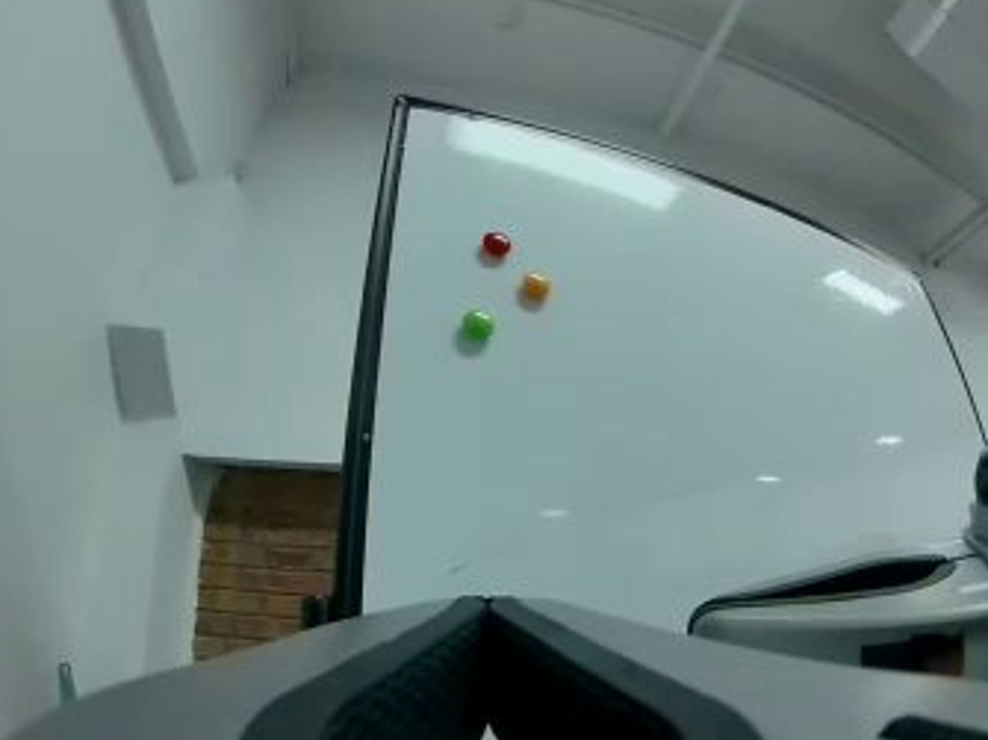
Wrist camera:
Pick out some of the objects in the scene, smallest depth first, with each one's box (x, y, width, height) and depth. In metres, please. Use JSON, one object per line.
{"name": "whiteboard", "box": [345, 100, 637, 531], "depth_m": 0.399}
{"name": "fluorescent ceiling light", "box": [451, 118, 230, 91], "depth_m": 0.527}

